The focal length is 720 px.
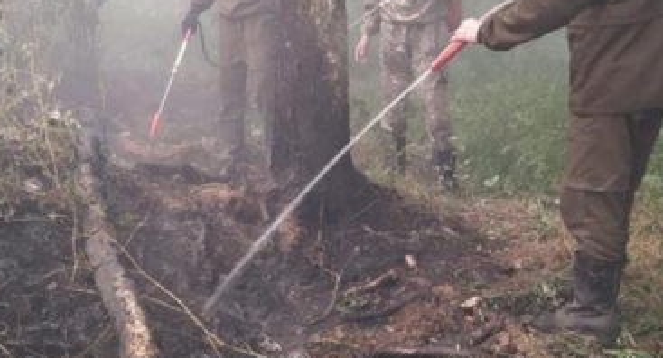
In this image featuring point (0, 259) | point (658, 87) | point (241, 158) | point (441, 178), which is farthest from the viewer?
point (241, 158)

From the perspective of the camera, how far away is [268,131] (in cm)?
688

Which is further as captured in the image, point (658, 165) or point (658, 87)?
point (658, 165)

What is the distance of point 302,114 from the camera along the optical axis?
458 cm

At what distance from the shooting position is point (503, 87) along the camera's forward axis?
889 centimetres

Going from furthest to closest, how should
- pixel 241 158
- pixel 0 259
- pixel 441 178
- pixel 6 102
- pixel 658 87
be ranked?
pixel 241 158 → pixel 441 178 → pixel 6 102 → pixel 0 259 → pixel 658 87

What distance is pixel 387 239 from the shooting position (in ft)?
14.4

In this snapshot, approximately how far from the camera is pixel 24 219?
4.05 meters

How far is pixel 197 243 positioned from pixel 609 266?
2.33 m

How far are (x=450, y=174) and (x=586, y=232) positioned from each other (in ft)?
8.63

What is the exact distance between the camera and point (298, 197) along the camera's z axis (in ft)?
13.9

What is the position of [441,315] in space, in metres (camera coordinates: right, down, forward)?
(0.55, 0.67, 3.63)

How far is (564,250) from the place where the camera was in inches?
161

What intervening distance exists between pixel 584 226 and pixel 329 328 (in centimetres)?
133

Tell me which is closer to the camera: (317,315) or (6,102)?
(317,315)

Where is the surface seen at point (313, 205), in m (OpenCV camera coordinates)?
(-0.11, 0.16, 4.49)

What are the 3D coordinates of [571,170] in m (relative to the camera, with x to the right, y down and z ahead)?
(1.13, -0.04, 3.36)

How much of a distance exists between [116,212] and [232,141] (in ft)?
9.11

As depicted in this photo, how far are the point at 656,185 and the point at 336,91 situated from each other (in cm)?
200

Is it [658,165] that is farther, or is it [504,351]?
[658,165]

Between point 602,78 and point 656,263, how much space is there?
1166mm

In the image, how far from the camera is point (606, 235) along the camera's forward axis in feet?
10.7

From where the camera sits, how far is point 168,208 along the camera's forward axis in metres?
4.81
